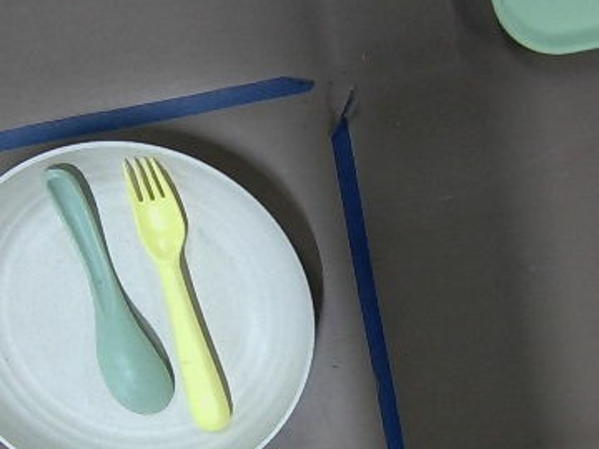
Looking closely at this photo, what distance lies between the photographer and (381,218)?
1.390 ft

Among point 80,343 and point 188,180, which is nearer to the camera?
point 188,180

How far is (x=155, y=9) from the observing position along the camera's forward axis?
0.400m

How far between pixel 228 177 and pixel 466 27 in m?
0.145

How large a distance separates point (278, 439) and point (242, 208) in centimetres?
14.4

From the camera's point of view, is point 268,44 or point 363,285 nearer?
point 268,44

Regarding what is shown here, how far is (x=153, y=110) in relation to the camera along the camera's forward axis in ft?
1.357

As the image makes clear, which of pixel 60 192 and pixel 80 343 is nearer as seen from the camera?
pixel 60 192

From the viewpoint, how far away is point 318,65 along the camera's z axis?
0.405 m

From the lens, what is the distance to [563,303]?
43.2cm

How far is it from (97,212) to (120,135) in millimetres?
43

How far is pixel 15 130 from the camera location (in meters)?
0.418

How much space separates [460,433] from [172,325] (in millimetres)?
180

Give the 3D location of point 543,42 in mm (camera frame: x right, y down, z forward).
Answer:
(123, -91, 393)

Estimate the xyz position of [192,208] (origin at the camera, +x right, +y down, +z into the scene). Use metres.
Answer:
(-0.057, -0.008, 0.418)

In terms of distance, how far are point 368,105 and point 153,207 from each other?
0.124 meters

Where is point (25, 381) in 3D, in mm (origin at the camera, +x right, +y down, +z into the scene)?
(-156, 90, 446)

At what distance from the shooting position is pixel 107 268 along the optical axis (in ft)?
1.396

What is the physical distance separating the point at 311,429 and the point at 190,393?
0.250ft

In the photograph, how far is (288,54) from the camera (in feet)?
1.325

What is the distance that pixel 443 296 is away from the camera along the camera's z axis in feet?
1.420
